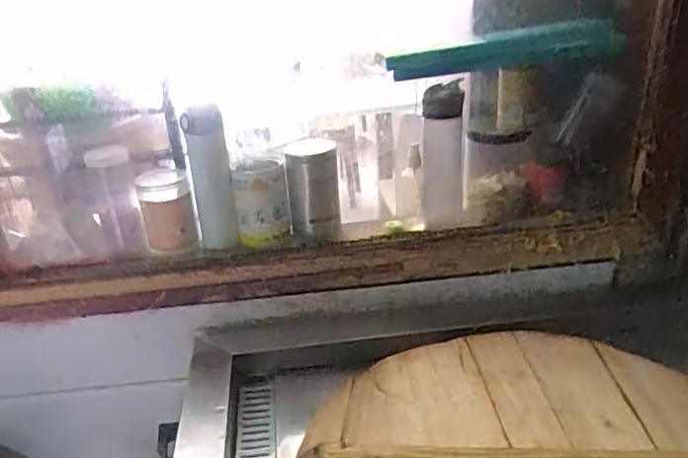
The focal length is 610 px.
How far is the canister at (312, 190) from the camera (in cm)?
97.7
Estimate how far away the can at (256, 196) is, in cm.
98.9
